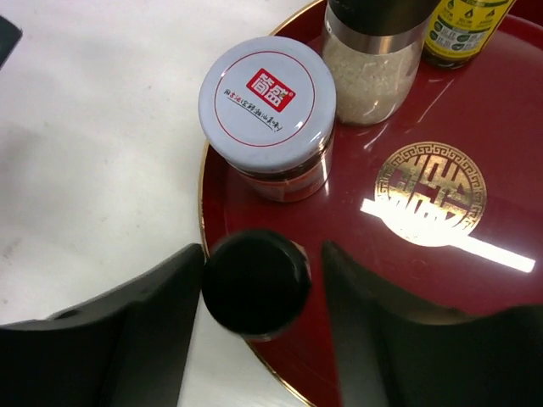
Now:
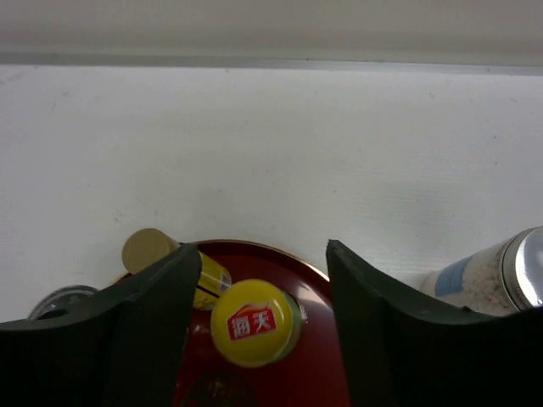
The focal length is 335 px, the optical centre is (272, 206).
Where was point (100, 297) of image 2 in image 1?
on the gripper
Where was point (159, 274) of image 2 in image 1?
on the gripper
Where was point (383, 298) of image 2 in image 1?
on the gripper
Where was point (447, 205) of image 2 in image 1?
out of view
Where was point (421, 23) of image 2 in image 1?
out of view
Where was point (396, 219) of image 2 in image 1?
out of view
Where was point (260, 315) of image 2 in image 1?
moved
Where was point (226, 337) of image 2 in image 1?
moved
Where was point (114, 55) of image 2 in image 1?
out of view
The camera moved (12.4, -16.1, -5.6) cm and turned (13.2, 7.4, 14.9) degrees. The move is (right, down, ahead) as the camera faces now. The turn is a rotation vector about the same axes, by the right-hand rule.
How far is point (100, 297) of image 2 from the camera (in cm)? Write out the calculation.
In image 1: it moves with the camera, so can't triangulate
Estimated depth ~ 8.7 cm
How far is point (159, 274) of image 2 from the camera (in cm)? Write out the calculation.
In image 1: it moves with the camera, so can't triangulate
Estimated depth ~ 10.3 cm
